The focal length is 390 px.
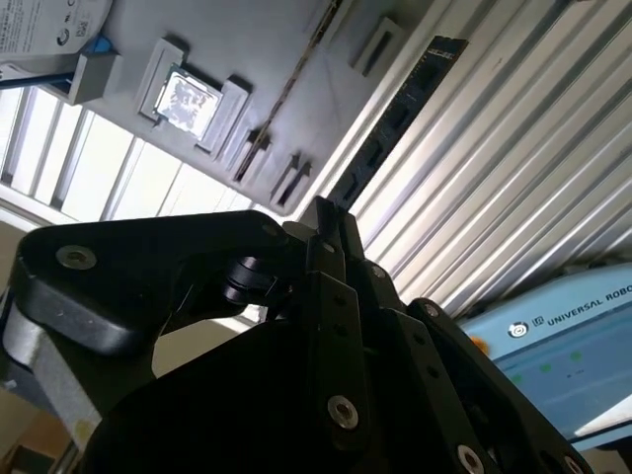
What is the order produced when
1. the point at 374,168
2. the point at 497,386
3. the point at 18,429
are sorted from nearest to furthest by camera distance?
the point at 497,386, the point at 374,168, the point at 18,429

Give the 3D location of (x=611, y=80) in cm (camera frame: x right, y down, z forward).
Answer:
(20.8, -10.9, 27.1)

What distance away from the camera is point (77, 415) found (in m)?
0.06

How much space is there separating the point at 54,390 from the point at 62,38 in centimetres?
22.3

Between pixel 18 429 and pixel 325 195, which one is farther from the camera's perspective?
pixel 18 429

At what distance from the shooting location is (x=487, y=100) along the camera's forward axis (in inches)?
10.96

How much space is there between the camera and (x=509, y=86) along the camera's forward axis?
0.27m

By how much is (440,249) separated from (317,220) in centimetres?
22.8

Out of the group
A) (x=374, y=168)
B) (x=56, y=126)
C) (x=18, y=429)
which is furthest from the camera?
(x=18, y=429)

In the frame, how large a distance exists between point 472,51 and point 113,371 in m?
0.28

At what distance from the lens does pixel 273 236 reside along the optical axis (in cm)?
10.9

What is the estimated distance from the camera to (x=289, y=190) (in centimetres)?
28.2

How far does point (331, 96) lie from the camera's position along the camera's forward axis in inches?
10.67

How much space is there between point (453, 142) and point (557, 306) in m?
0.17

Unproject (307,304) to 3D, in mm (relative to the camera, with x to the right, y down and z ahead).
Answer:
(-2, 15, 88)

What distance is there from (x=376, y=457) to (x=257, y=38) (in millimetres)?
257

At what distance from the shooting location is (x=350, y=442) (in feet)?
0.19

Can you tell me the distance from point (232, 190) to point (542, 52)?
0.798 feet

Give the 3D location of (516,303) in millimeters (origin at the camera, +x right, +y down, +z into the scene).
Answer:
(172, 57, 331)

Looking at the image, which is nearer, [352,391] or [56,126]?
[352,391]

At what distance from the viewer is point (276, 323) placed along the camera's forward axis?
0.09 metres

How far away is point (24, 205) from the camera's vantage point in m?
0.32

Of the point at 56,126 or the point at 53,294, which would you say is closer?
the point at 53,294
